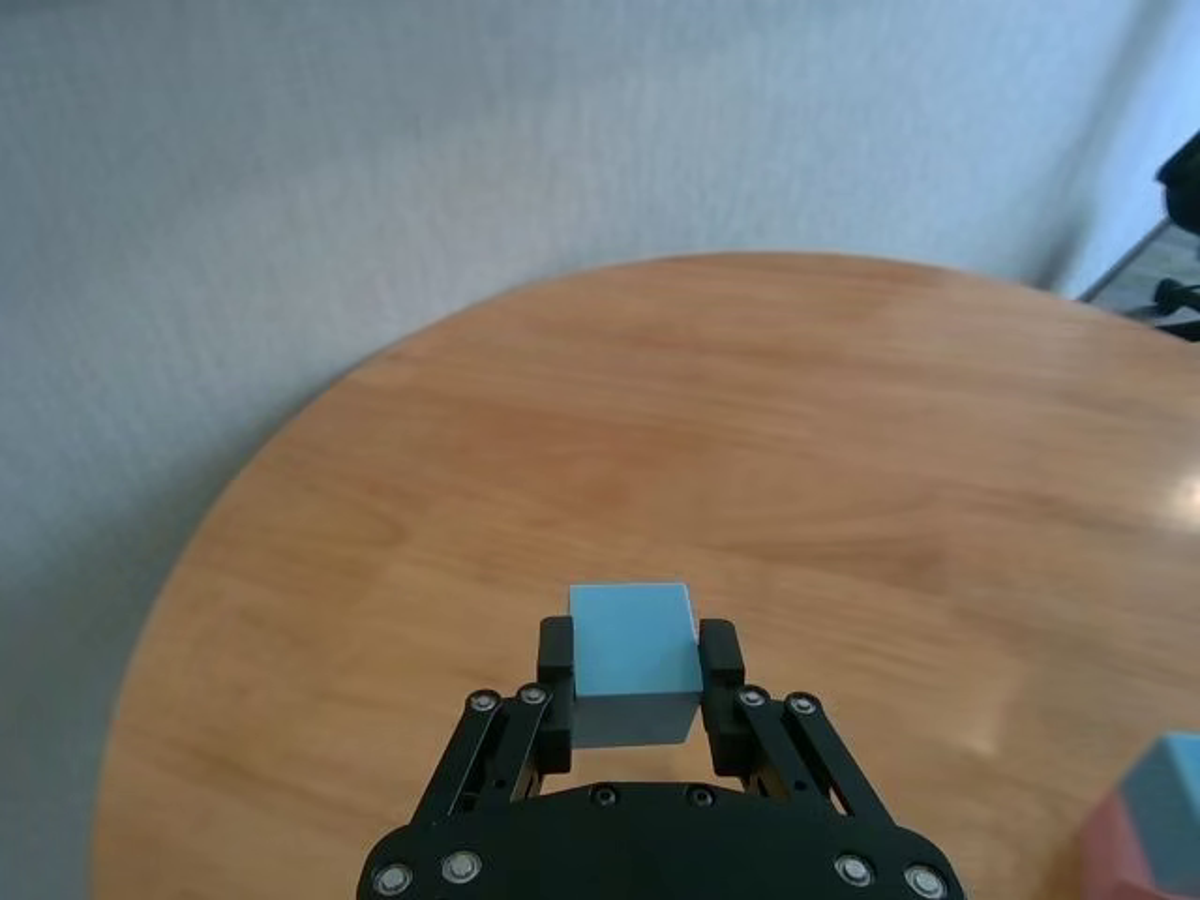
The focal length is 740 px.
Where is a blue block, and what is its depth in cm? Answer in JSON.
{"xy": [634, 629], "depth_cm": 18.0}
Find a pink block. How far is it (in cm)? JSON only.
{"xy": [1114, 861], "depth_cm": 21.3}
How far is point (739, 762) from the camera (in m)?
0.145
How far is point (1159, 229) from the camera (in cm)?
213.3
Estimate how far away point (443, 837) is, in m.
0.102
